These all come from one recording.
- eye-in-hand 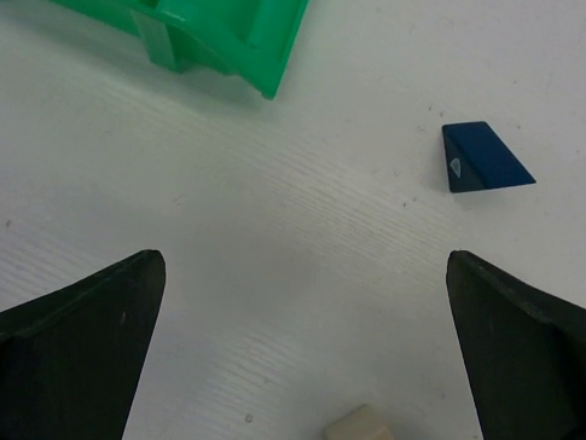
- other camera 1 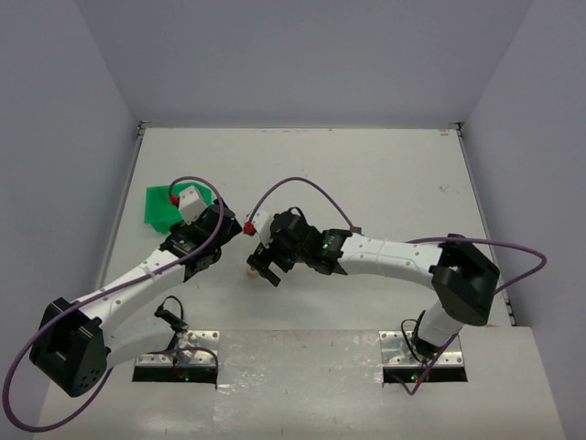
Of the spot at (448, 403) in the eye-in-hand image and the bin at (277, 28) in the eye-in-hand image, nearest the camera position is the bin at (277, 28) in the eye-in-hand image.
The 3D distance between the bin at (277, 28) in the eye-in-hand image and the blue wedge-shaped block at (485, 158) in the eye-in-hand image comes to 5.1 in.
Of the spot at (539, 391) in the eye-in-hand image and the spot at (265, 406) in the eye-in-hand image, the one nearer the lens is the spot at (539, 391) in the eye-in-hand image.
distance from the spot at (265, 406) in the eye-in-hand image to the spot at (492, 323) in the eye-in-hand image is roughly 6.9 in
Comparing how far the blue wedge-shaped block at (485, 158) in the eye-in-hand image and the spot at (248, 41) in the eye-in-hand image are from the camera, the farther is the blue wedge-shaped block at (485, 158) in the eye-in-hand image.
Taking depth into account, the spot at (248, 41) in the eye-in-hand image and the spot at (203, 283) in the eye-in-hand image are 4.8 in apart.
